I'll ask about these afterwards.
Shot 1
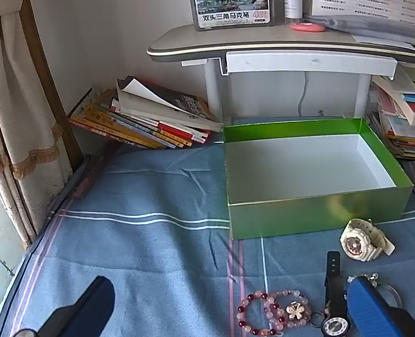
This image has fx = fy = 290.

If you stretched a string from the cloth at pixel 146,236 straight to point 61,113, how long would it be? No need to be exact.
about 31cm
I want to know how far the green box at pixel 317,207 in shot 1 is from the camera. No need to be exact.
about 36cm
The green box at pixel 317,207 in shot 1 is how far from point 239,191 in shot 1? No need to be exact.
about 15cm
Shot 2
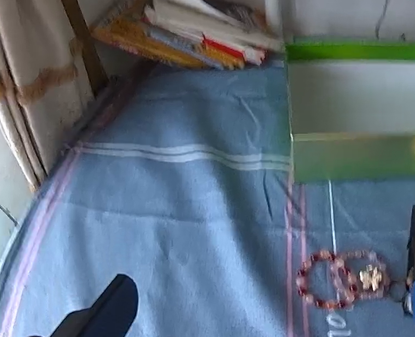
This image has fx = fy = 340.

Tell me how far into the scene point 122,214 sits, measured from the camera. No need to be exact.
about 39cm
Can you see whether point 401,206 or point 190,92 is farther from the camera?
point 190,92
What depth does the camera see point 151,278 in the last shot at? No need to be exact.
about 33cm
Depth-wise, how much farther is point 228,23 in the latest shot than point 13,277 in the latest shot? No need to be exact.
about 14cm
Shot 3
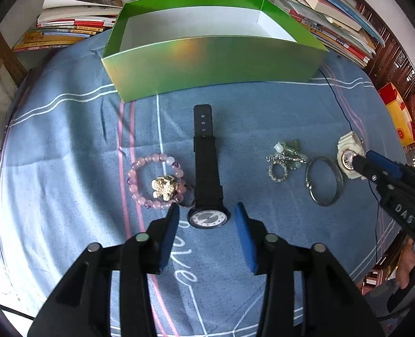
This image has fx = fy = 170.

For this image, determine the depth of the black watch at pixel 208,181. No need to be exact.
about 12cm
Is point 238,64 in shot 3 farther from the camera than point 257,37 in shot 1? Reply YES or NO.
NO
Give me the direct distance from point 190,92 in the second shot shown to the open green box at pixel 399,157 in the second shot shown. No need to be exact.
about 34cm
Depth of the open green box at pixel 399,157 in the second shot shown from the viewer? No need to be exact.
about 31cm
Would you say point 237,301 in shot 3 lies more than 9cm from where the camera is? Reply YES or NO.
YES
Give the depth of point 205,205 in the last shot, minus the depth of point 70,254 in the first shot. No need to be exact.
-30cm
